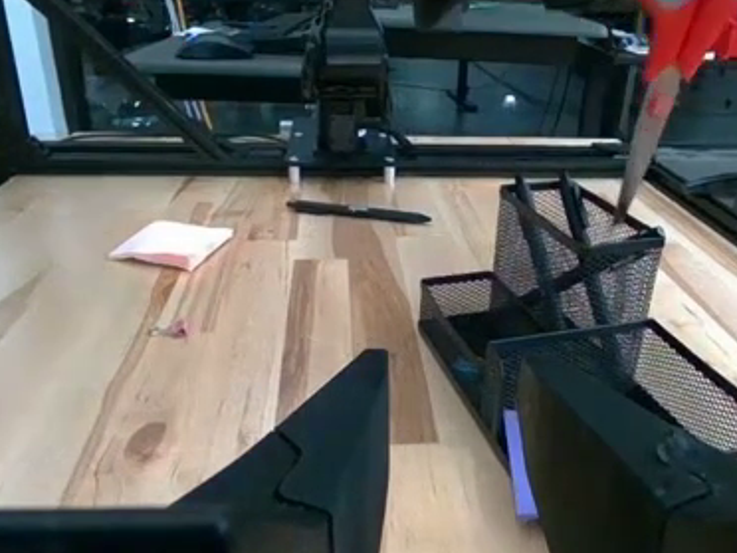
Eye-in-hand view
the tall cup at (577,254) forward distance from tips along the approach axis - 239 mm.
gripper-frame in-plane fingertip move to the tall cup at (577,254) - Right 86 mm; down 64 mm.
